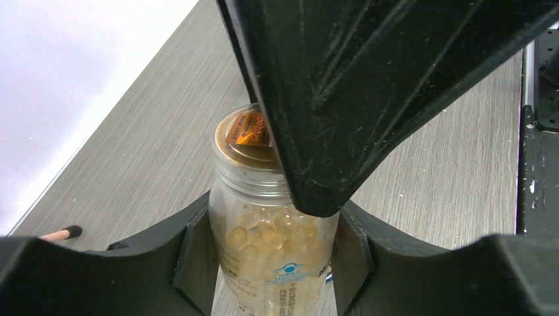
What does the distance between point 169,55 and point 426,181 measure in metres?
0.583

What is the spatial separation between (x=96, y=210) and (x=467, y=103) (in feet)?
2.007

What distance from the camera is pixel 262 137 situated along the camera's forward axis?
0.285ft

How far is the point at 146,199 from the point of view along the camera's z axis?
457 mm

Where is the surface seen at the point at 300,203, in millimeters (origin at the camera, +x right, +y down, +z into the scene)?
(6, 11, 73)

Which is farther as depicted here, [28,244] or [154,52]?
[154,52]

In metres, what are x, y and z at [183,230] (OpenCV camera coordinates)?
(-0.029, 0.022, 0.087)

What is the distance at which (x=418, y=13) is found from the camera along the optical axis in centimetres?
4.7

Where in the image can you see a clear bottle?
[264, 198]

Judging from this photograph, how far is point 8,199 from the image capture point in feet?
1.596

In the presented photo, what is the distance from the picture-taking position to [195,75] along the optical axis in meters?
0.589

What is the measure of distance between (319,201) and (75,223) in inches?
20.73

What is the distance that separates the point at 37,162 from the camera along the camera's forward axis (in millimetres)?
513

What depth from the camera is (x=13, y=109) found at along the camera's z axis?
1.528ft

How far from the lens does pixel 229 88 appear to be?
54.8cm

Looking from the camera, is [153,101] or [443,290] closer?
[443,290]

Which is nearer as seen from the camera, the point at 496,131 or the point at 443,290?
the point at 443,290

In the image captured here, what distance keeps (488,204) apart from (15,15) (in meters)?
0.735
